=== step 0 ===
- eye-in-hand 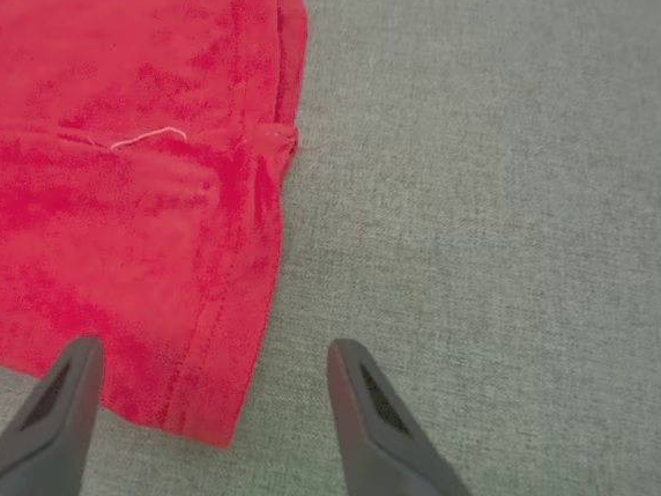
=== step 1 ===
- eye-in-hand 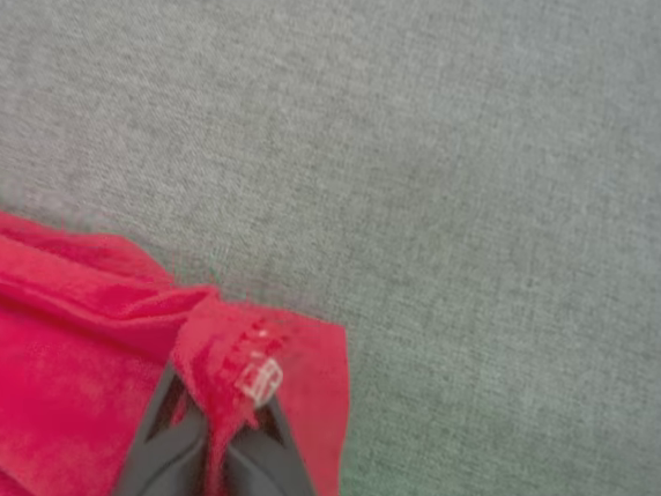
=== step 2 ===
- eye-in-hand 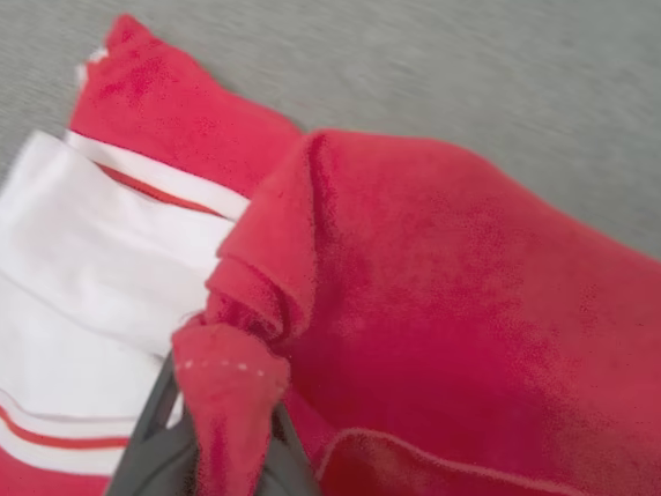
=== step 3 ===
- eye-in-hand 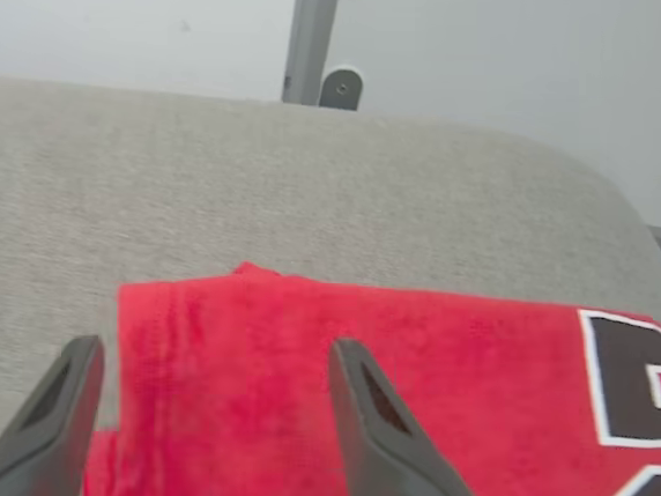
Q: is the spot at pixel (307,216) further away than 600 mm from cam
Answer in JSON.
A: {"value": false}
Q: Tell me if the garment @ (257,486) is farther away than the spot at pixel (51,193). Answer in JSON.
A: {"value": false}
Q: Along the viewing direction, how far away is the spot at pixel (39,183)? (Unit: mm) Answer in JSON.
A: {"value_mm": 282}
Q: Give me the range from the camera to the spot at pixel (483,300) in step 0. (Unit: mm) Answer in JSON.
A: {"value_mm": 189}
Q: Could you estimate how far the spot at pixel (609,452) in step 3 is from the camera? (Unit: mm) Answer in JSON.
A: {"value_mm": 188}
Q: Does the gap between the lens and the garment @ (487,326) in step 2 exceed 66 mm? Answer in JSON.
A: {"value": true}
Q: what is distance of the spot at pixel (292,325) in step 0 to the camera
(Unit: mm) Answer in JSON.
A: {"value_mm": 171}
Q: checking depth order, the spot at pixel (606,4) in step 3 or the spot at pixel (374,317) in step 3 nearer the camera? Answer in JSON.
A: {"value": "spot at pixel (374,317) in step 3"}
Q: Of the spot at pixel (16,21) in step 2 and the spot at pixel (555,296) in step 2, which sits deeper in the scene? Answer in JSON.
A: {"value": "spot at pixel (16,21) in step 2"}
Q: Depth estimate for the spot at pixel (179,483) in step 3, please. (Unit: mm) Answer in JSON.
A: {"value_mm": 174}
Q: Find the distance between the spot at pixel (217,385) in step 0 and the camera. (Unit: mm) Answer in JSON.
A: {"value_mm": 150}
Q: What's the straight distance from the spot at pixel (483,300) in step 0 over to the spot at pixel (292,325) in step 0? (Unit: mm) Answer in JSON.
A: {"value_mm": 60}
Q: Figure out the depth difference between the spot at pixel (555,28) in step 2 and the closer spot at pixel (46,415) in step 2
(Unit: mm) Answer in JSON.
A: {"value_mm": 54}
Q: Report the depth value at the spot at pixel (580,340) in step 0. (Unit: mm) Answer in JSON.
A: {"value_mm": 190}
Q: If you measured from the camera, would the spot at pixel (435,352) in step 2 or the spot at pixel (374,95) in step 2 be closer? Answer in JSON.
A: {"value": "spot at pixel (435,352) in step 2"}
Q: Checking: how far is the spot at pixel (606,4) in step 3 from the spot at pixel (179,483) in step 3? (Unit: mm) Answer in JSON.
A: {"value_mm": 666}
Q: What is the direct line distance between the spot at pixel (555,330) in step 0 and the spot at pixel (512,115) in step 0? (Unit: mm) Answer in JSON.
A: {"value_mm": 84}
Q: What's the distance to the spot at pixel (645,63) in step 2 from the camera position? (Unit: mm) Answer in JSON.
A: {"value_mm": 217}
